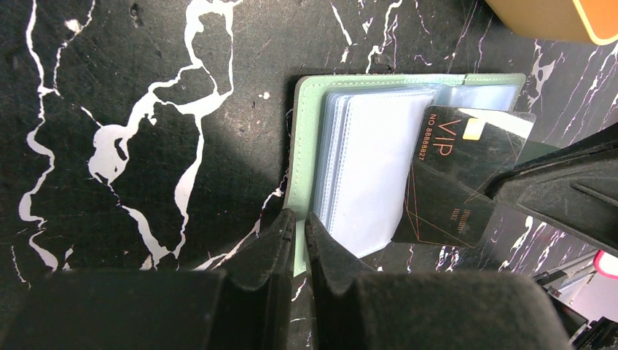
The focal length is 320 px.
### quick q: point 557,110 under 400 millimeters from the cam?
Yes

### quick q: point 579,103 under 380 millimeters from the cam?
Yes

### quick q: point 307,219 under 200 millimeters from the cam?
Yes

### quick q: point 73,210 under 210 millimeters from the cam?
Yes

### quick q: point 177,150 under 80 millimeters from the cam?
No

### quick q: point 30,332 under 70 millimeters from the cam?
Yes

